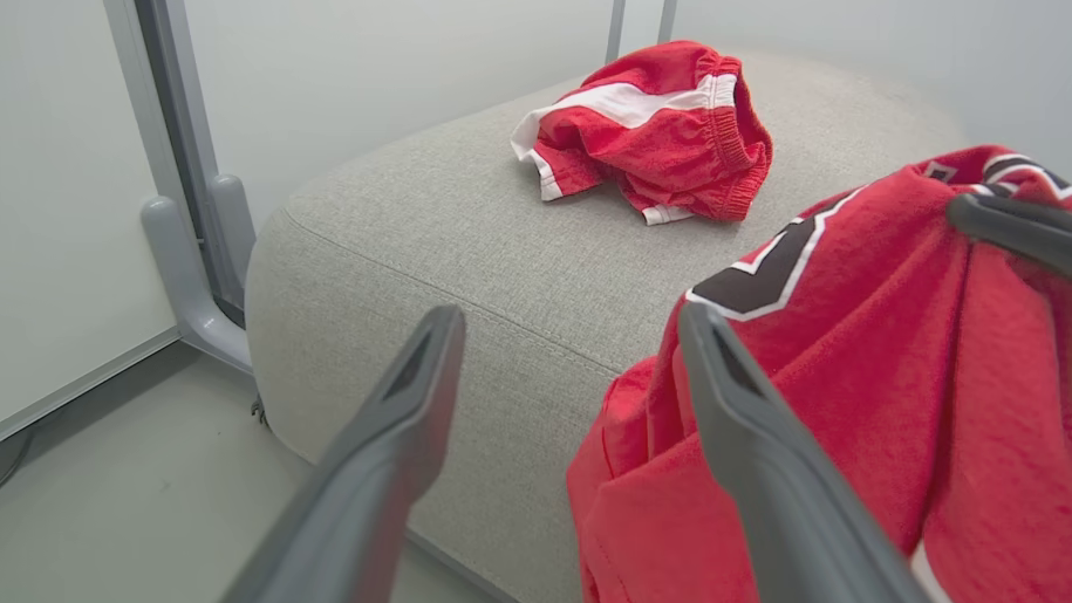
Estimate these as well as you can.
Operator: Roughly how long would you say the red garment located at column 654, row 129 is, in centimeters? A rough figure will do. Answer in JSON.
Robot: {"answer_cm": 19}
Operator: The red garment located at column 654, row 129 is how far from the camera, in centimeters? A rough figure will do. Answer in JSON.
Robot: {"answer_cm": 37}
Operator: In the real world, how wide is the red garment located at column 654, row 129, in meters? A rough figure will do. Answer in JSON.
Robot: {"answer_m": 0.12}
